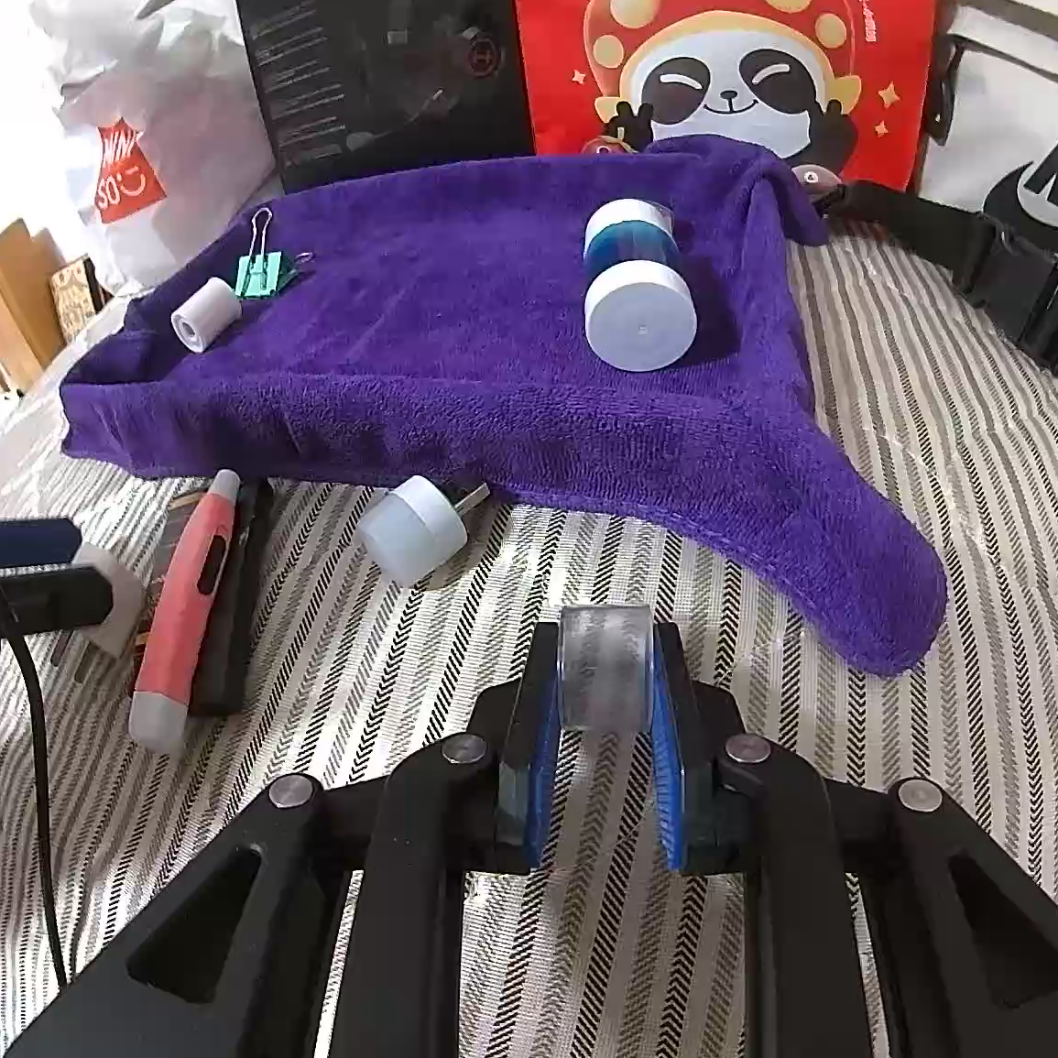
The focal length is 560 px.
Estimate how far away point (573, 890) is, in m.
0.093
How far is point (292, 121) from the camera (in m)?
0.293
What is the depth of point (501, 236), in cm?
27.0
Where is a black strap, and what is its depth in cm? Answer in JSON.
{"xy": [1040, 302], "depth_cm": 17.9}
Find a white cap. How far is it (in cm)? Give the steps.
Location: (638, 306)
Endpoints: (585, 315), (695, 315)
Size in the image = 695 − 585 = 110 px
Real size ≈ 3.5 cm
Distance from the camera = focal length × real size / size in the image = 560 × 3.5 / 110 = 17.8 cm
